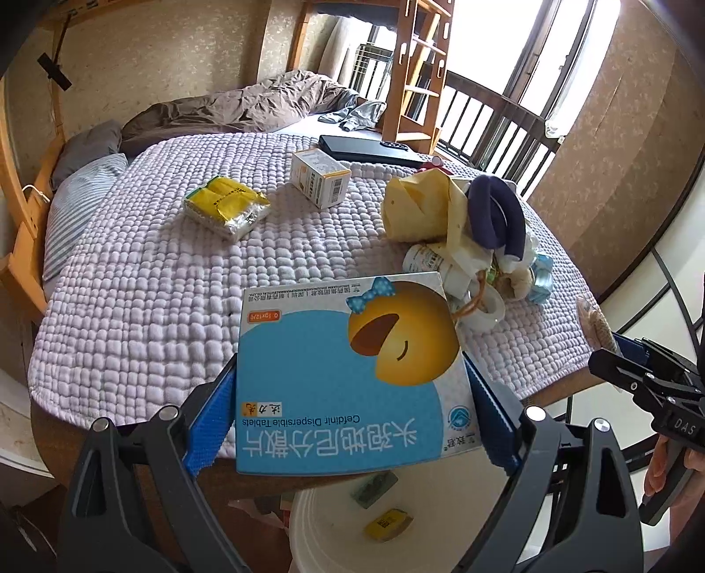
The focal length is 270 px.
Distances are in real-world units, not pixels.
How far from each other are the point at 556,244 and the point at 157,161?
64.4 cm

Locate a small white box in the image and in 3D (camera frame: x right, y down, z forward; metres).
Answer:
(319, 176), at (-0.028, -0.104, 0.236)

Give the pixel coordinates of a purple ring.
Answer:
[495,211]

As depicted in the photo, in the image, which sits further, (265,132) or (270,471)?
(265,132)

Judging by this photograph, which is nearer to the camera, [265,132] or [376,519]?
[376,519]

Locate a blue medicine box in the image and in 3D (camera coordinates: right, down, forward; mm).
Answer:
(347, 375), at (-1, 30, 91)

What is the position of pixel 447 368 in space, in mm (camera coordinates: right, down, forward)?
(36, 29, 92)

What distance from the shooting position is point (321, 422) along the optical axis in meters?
0.081

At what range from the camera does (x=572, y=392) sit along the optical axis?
20.4 centimetres

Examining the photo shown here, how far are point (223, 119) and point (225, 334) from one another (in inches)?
61.28

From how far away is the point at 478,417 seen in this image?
0.082 m

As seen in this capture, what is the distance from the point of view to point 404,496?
14.15 inches

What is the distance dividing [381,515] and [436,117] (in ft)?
5.623

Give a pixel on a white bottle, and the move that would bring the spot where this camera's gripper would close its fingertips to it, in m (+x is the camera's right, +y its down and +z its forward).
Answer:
[427,260], offset (0.061, -0.057, 0.073)

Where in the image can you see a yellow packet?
(388, 524)

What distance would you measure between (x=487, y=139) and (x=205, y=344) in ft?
7.135

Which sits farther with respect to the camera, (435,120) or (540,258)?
(435,120)

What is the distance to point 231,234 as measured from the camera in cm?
20.0

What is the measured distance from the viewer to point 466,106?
1.629 meters

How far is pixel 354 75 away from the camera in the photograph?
6.878 ft

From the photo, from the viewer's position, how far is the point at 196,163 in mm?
273

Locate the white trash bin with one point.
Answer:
(308, 529)

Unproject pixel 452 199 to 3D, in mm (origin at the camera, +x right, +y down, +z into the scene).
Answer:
(76, -66, 183)
